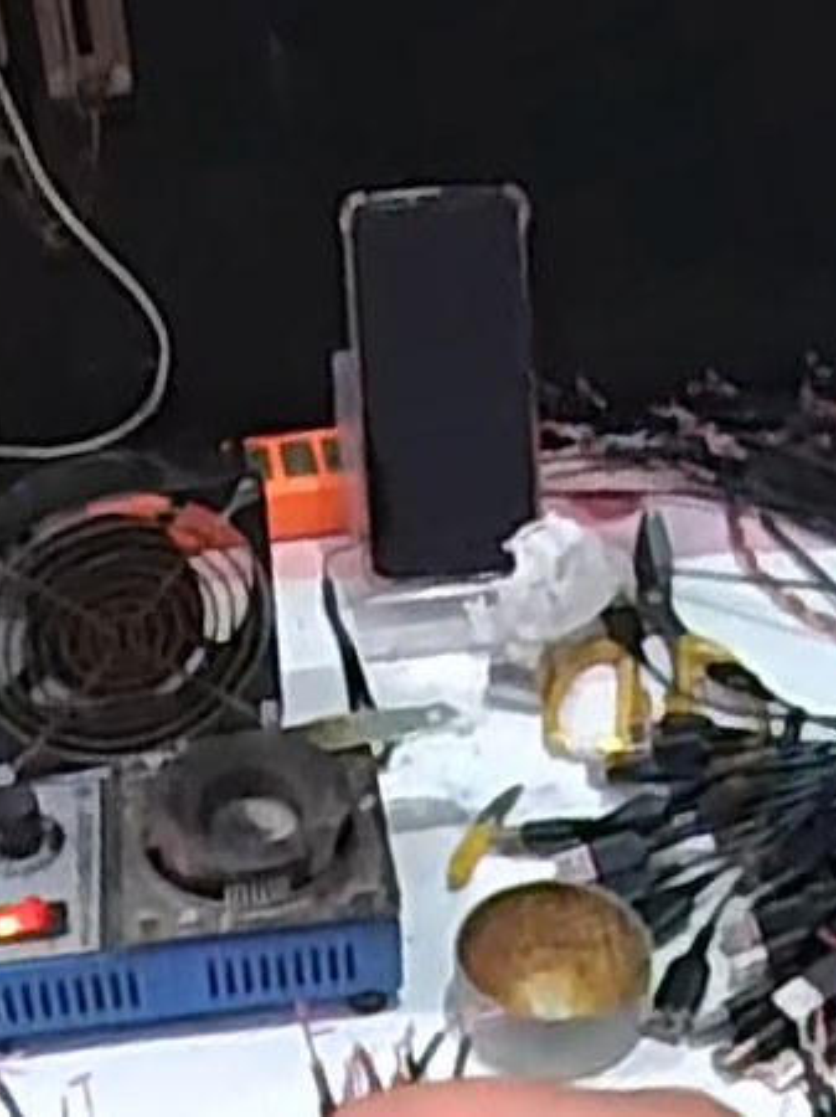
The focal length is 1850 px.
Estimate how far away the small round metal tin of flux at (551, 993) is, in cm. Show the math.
Edges: (454, 977), (651, 977)
Real span across the line of sight ≈ 6.5 cm
Span in pixels = 651 − 454 = 197 px
Depth = focal length × real span / span in pixels = 1850 × 6.5 / 197 = 61.0 cm
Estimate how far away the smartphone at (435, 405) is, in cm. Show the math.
Edges: (428, 185), (438, 580)
Real span across the line of sight ≈ 16.8 cm
Span in pixels = √((438 − 428)² + (580 − 185)²) = 395 px
Depth = focal length × real span / span in pixels = 1850 × 16.8 / 395 = 78.7 cm
